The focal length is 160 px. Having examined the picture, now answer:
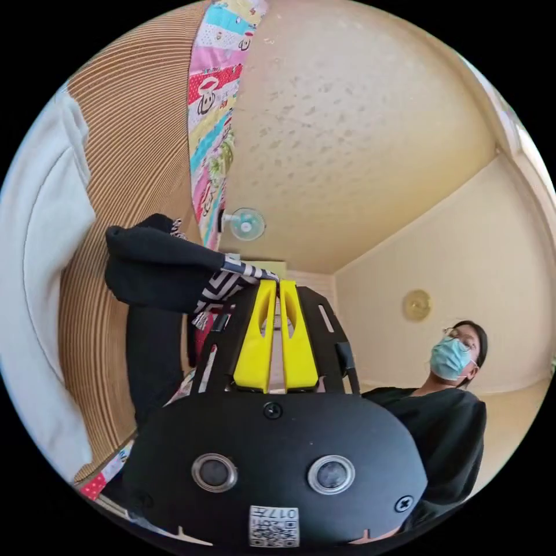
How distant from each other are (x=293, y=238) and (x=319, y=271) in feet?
4.838

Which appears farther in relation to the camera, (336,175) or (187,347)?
(336,175)

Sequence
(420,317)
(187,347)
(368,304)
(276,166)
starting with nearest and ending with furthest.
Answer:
(187,347), (276,166), (420,317), (368,304)

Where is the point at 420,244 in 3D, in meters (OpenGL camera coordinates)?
(1.903, 0.544, -1.701)

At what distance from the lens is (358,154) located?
102.7 centimetres

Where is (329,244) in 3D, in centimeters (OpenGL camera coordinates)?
(78.3, 63.9, -250.1)

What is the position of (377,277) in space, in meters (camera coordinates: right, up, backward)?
(1.627, 0.118, -2.464)

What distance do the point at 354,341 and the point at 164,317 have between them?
3205 mm

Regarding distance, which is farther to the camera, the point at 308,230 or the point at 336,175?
the point at 308,230

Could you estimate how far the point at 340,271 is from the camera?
11.258 ft

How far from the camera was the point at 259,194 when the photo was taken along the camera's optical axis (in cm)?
153.1

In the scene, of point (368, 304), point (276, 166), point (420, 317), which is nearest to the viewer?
point (276, 166)

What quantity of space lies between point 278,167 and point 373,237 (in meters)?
1.800

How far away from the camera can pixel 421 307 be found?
1.693 m

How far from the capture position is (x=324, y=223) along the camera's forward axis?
2012 mm

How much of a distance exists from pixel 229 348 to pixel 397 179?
6.462 feet

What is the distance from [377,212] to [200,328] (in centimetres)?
219.0

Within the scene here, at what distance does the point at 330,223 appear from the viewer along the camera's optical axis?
6.570 feet

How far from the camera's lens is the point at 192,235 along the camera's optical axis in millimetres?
744

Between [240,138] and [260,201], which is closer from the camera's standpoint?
[240,138]

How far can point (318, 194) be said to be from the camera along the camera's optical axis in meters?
1.534

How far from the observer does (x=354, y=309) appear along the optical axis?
9.784 ft

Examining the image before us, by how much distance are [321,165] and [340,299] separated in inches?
109.31
